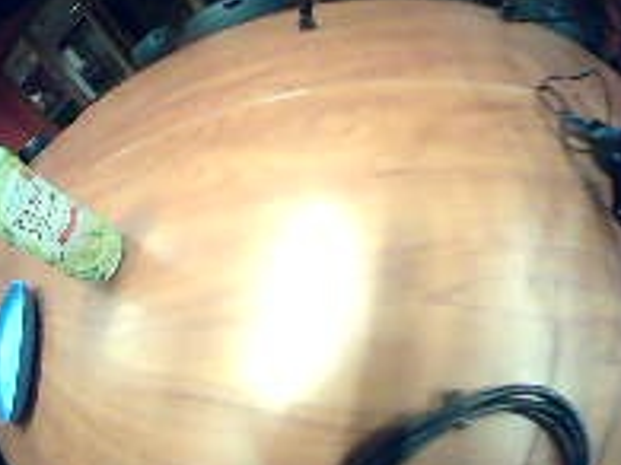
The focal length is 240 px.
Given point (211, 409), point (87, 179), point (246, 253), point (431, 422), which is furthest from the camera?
point (87, 179)

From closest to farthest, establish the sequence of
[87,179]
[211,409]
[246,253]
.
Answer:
[211,409] < [246,253] < [87,179]

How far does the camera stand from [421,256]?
5.28 inches

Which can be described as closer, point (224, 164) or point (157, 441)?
point (157, 441)

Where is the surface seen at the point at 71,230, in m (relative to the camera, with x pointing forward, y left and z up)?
(0.140, 0.195, 0.009)

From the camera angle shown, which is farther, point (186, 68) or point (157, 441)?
point (186, 68)

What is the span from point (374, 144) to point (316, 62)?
0.658ft

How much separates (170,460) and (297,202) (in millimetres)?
201

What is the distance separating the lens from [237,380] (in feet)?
0.387

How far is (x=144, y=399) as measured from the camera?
11.8 cm

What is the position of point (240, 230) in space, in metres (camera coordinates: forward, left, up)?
(0.173, 0.051, 0.002)

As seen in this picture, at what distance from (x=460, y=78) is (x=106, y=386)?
0.457 metres

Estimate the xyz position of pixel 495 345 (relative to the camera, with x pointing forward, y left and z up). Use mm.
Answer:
(100, -99, -55)

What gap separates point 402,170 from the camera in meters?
0.169

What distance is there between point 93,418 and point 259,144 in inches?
11.61

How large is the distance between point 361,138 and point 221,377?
0.203m

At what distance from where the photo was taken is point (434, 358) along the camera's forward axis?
10.5 cm

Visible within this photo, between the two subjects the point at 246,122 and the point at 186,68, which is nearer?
the point at 246,122

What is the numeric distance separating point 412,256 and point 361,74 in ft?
0.747

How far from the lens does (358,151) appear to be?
188mm

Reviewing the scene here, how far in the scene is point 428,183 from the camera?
0.521 ft

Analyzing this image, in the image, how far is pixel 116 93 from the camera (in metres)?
0.626

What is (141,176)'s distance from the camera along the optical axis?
25.8cm
